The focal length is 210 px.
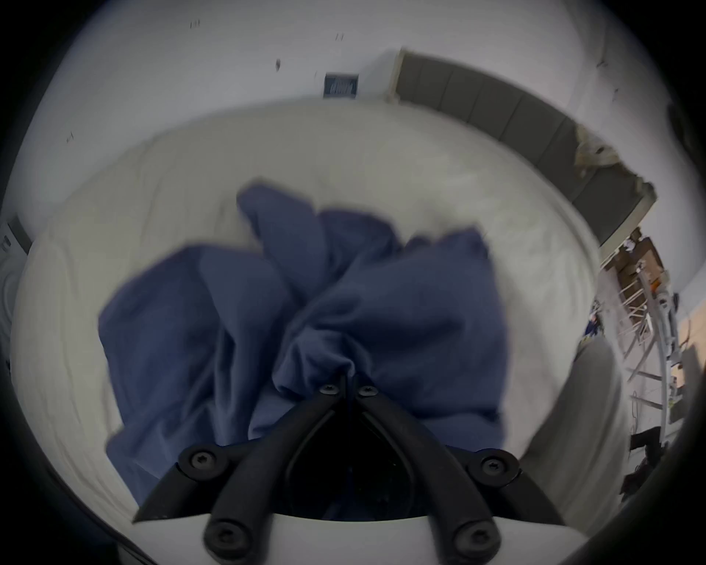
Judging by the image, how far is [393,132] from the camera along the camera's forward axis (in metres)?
0.404

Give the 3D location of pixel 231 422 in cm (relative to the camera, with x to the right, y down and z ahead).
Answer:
(-8.0, 9.0, 10.2)

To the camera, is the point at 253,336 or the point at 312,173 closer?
the point at 253,336

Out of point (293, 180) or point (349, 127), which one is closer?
point (293, 180)

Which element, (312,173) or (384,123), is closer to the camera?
(312,173)

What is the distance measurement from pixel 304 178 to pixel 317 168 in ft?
0.114

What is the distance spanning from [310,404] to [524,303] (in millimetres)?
270

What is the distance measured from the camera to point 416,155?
0.344 meters

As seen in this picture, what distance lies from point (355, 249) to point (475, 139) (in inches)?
25.49

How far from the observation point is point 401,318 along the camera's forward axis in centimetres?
12.8

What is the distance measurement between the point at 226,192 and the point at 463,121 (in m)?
0.835

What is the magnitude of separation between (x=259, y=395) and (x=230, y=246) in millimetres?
143

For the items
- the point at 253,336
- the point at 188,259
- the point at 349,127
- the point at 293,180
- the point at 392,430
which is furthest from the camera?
the point at 349,127

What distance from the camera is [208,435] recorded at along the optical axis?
100 millimetres

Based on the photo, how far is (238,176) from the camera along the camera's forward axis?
24.4 centimetres

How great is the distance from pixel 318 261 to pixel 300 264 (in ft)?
0.048

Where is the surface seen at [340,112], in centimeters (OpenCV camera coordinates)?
(-3.8, -48.7, 46.5)

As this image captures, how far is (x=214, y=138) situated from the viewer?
325 mm

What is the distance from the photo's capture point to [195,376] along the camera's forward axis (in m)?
0.120

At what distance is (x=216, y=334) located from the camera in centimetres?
13.9

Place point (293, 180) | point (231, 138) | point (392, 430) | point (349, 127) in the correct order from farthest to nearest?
point (349, 127) → point (231, 138) → point (293, 180) → point (392, 430)

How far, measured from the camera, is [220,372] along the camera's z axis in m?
0.120

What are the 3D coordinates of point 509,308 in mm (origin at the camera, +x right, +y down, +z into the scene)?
(181, 29, 199)
